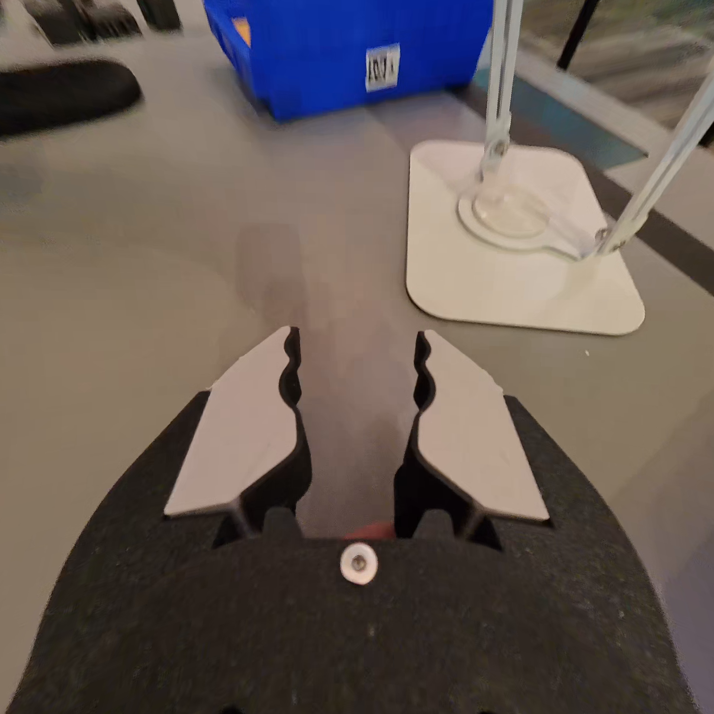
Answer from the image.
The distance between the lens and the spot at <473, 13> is 323 mm.
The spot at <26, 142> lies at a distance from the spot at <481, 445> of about 499 mm.
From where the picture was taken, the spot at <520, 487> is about 65 mm away.
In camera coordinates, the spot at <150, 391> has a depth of 181 mm.
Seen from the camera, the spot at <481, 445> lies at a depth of 75 mm.
